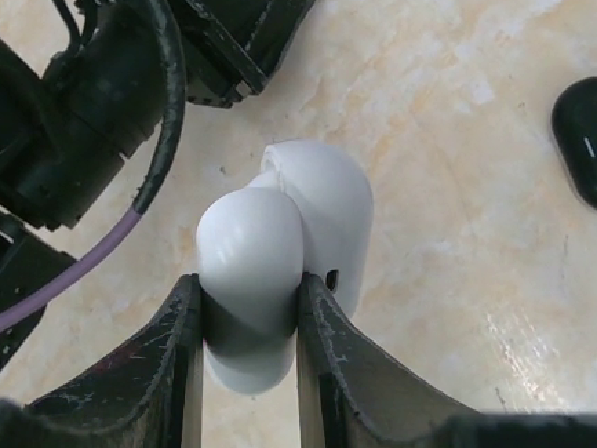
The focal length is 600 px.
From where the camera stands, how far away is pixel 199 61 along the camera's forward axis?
31.0 cm

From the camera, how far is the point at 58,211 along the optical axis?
297 millimetres

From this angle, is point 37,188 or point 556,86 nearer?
point 37,188

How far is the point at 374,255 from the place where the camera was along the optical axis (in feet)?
1.161

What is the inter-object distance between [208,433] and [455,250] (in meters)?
0.210

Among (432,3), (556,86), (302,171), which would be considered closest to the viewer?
(302,171)

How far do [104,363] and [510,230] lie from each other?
0.265 m

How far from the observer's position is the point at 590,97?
0.281 metres

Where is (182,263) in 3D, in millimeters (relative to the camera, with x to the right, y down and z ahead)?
(-84, 29, 428)

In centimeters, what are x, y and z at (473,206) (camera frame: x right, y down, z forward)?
(9.4, -1.0, 32.7)

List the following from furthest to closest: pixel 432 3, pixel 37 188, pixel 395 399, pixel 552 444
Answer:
1. pixel 432 3
2. pixel 37 188
3. pixel 395 399
4. pixel 552 444

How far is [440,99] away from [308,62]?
94 millimetres

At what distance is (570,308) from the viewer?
30.0 cm

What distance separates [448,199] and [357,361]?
0.251 metres

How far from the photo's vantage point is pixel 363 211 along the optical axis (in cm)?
14.5

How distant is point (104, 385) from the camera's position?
0.082 metres

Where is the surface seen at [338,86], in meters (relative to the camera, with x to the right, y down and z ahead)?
(0.025, -0.086, 0.373)

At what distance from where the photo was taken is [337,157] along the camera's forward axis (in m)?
0.142

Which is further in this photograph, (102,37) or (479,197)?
(479,197)

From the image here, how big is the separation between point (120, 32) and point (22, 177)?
3.43 inches

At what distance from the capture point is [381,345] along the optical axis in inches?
13.72

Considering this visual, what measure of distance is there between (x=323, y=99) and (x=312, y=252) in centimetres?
25.3

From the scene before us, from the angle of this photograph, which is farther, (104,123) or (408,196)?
(408,196)
